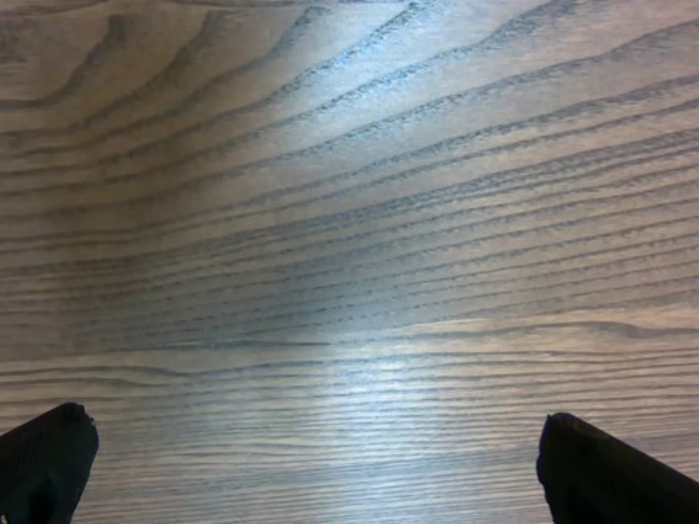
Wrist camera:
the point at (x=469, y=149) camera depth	17.6 centimeters
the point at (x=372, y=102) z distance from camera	16.5 centimeters
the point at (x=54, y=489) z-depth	8.0 centimeters
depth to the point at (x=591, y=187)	18.8 centimeters
